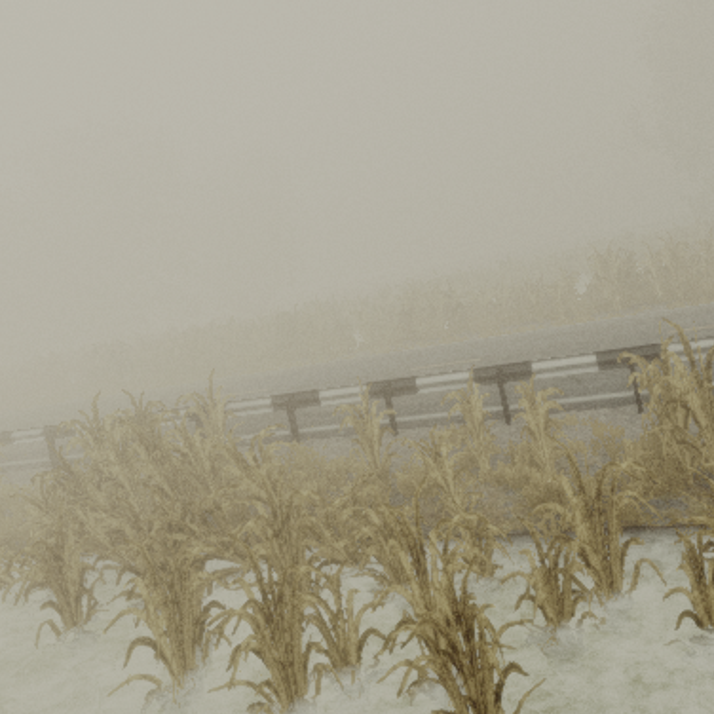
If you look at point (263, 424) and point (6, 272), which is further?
point (6, 272)

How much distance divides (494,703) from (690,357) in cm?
359

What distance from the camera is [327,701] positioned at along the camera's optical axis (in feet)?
20.4

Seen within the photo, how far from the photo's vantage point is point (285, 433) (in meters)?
12.3

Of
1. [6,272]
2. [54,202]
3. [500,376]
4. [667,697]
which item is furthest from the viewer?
[54,202]

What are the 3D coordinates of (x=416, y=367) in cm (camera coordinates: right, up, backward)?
(151, -16, -1498)

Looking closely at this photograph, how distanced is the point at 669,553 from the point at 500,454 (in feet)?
9.54

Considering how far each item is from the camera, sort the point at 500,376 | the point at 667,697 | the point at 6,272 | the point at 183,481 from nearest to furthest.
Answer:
the point at 667,697
the point at 183,481
the point at 500,376
the point at 6,272

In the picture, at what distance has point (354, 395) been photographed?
37.1 ft

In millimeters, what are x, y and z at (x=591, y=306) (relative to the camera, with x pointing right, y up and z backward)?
(7452, 1652, -18656)

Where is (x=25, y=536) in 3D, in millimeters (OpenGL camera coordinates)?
(-5153, -2692, -10614)

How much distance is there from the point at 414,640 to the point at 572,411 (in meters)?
4.64

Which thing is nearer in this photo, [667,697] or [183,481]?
[667,697]

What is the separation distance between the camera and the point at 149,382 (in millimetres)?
26332

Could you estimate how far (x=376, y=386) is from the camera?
1106 centimetres

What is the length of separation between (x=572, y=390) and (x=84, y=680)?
7807 mm

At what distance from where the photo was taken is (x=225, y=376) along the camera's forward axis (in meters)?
23.1

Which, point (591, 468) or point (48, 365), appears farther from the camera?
point (48, 365)
